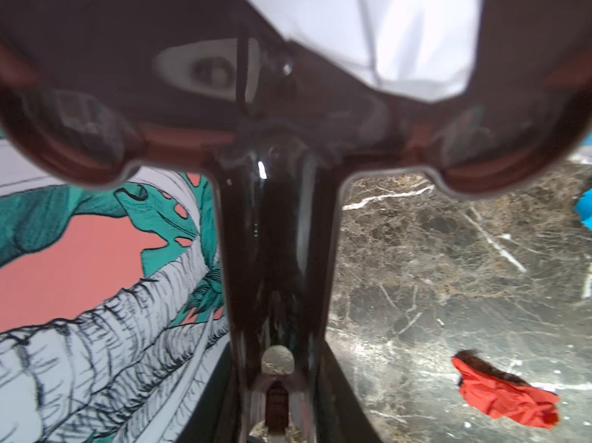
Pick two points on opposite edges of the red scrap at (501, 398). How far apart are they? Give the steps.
Real size ~ 4.5 cm
Edge pixels: (494, 418), (508, 382)
Apparent size = sqrt((508 - 494)**2 + (418 - 382)**2) = 39 px
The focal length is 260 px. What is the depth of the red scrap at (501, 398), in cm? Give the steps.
Depth = focal length * real size / apparent size = 260 * 4.5 / 39 = 30.0 cm
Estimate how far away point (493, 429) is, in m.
0.31
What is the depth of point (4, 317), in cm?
20.8
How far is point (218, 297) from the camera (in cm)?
47.0
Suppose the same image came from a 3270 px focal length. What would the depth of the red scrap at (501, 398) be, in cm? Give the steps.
Depth = focal length * real size / apparent size = 3270 * 4.5 / 39 = 377.3 cm
